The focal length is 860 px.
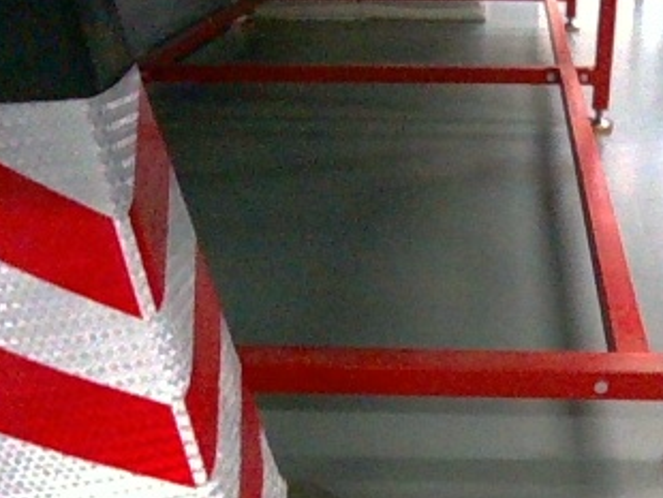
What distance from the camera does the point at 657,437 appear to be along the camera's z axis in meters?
0.990

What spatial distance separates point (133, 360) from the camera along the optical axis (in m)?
0.585

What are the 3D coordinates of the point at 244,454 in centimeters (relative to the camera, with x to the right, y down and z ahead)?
(-7.1, 16.9, 70.8)

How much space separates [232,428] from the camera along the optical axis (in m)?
0.688

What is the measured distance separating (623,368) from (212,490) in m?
0.475

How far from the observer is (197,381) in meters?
0.629

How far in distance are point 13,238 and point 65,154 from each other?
0.205 ft

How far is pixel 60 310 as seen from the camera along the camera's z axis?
22.65 inches

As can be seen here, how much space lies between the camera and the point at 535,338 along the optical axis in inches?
48.54

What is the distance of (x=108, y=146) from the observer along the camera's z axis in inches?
21.93

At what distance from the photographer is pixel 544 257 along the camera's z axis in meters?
1.487

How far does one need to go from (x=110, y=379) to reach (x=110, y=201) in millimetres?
119

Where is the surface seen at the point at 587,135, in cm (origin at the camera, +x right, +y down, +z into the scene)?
(48.6, -21.9, 161.8)

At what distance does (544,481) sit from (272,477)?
34.5cm

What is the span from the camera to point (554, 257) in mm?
1484

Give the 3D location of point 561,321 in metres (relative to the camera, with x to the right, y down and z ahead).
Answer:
(0.347, 0.109, 1.269)

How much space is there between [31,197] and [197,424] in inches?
7.26
